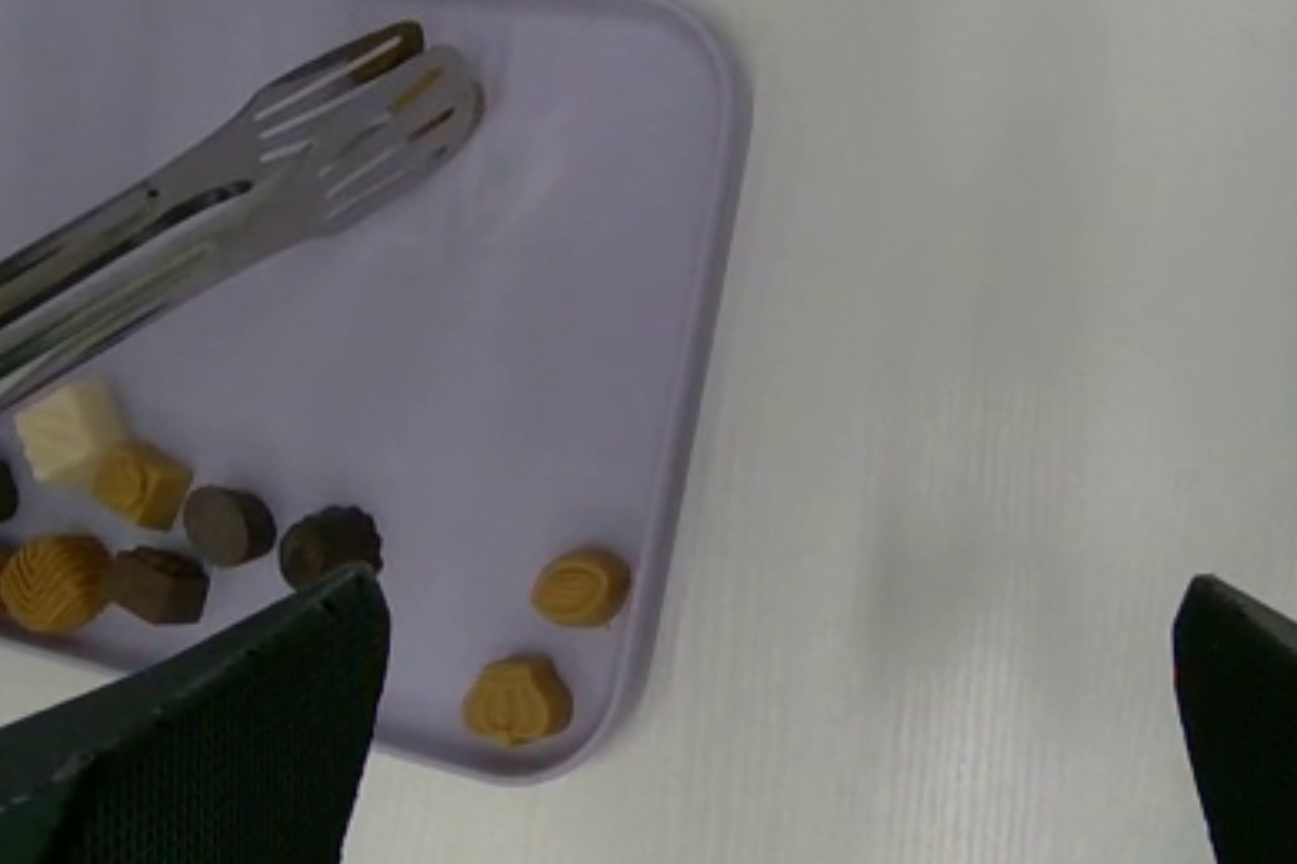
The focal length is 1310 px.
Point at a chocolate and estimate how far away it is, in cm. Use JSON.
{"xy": [228, 518], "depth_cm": 37.1}
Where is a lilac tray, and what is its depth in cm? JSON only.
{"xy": [471, 368], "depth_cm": 37.2}
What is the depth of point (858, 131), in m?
0.349
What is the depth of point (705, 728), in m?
0.352
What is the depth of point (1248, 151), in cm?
32.4
